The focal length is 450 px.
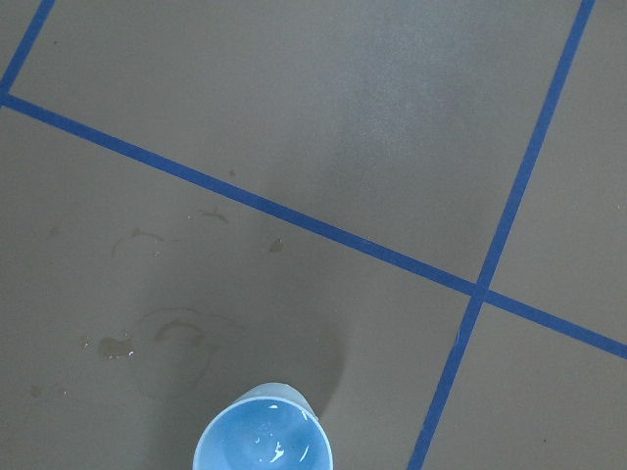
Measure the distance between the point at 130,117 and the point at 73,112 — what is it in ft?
0.144

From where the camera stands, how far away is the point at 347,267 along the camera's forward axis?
1.120ft

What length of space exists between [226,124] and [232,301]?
0.444 ft

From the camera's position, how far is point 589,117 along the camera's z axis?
1.170 feet

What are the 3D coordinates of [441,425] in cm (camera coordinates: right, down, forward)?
(9.4, 14.1, 33.2)

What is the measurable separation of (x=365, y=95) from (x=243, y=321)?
7.80 inches

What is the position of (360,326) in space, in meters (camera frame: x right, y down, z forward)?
(0.035, 0.070, 0.337)

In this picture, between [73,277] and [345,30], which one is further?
[345,30]

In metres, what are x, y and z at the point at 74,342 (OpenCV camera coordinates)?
(-0.175, 0.080, 0.332)

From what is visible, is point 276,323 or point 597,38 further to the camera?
point 597,38

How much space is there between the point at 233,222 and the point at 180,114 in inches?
3.72

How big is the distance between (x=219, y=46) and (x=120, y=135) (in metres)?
0.104

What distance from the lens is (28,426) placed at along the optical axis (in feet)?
1.067

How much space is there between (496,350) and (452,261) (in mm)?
73

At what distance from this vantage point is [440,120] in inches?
13.92

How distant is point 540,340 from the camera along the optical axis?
339 mm

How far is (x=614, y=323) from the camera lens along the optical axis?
1.121 feet

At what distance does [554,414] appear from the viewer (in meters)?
0.335

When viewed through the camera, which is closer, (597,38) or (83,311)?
(83,311)

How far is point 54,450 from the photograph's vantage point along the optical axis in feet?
1.063

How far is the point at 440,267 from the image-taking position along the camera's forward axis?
0.343m
